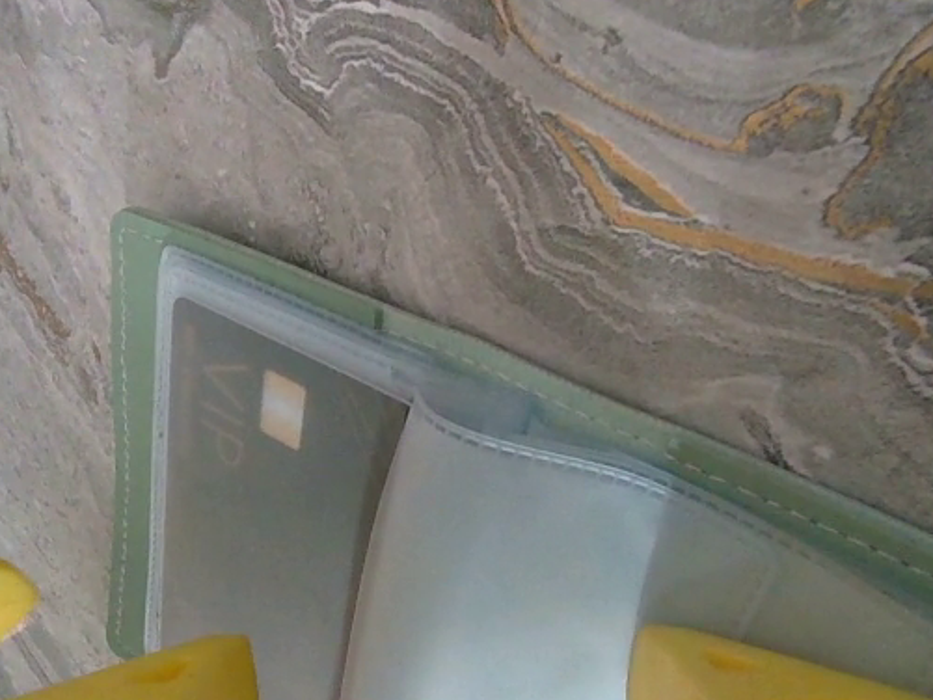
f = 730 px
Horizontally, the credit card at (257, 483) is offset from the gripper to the left.
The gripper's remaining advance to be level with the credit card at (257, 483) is 3.3 cm.
